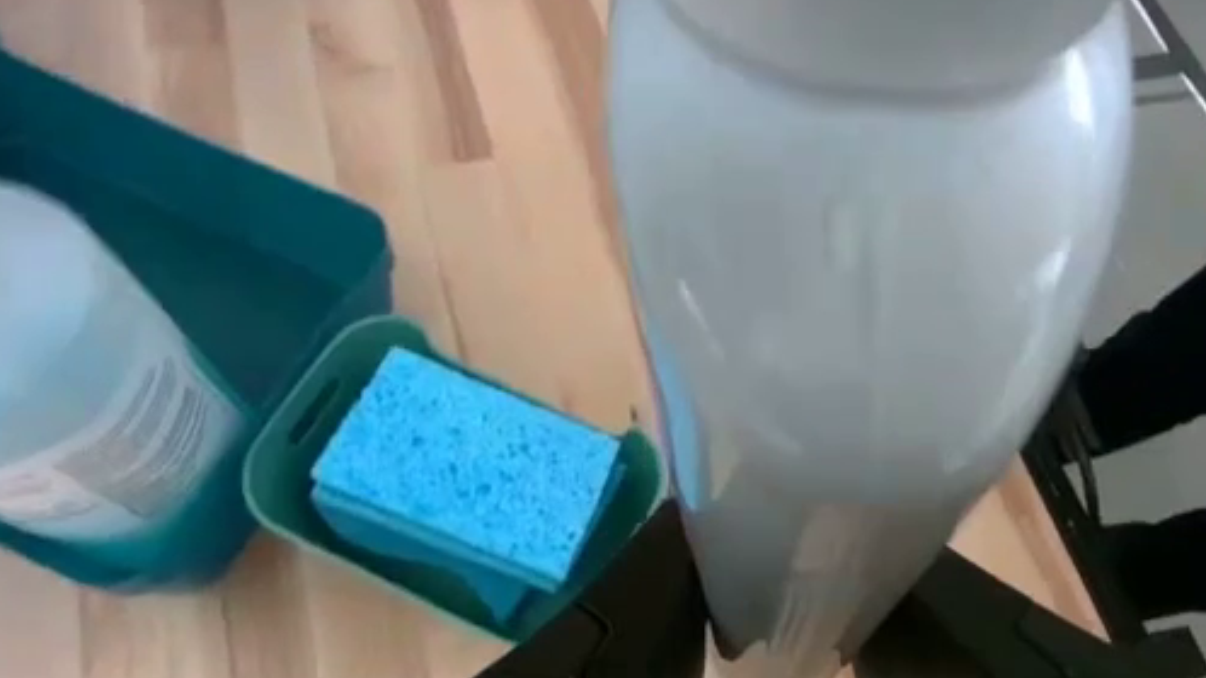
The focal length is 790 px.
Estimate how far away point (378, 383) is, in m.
0.314
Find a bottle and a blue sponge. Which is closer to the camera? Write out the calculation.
Bottle: pixel (868, 107), depth ≈ 5.2 cm
Blue sponge: pixel (458, 468), depth ≈ 30.6 cm
Comparison: 5.2 < 30.6
Closer to the camera: bottle
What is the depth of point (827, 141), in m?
0.052
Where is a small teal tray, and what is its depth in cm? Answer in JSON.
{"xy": [255, 253], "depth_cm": 40.1}
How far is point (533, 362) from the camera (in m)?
0.407
